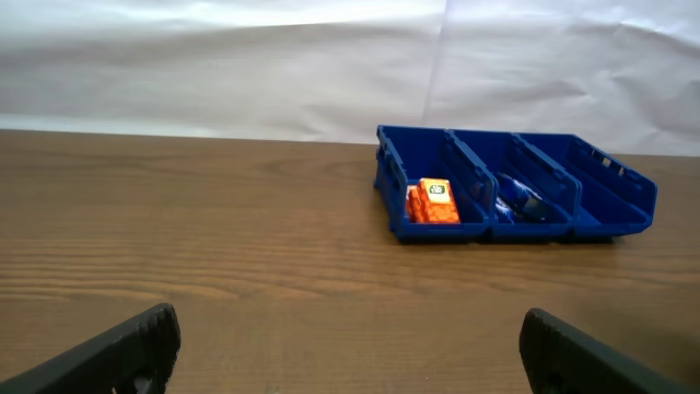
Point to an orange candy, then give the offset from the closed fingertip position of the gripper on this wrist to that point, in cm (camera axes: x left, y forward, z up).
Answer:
(433, 201), offset (-10.2, 30.0, 3.1)

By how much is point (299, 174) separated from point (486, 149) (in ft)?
0.88

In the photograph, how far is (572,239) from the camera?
0.43 m

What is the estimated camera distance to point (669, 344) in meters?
0.31

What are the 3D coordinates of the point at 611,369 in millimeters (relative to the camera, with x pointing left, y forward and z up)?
(-48, 63, -31)

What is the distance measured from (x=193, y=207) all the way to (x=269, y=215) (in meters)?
0.09

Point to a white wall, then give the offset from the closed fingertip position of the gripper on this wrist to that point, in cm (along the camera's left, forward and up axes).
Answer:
[219, 66], offset (18.6, 43.6, 23.4)

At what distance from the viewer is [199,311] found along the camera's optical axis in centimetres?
29.8

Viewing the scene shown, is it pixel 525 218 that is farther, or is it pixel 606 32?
pixel 606 32

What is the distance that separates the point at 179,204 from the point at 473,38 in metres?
0.48

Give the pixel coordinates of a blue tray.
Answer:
(613, 187)

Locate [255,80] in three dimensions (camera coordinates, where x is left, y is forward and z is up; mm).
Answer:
(135, 548, 182)

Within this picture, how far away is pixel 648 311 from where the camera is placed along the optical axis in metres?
0.34

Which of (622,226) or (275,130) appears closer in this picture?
(622,226)

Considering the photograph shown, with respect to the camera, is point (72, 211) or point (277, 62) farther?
point (277, 62)

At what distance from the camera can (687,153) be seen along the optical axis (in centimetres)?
69.9

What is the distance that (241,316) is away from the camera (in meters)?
0.30

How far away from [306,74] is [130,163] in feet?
0.94

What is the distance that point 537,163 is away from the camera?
44.1 centimetres

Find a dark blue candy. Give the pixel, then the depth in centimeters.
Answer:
(521, 205), 41.9 centimeters

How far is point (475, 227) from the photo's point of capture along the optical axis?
0.38 metres
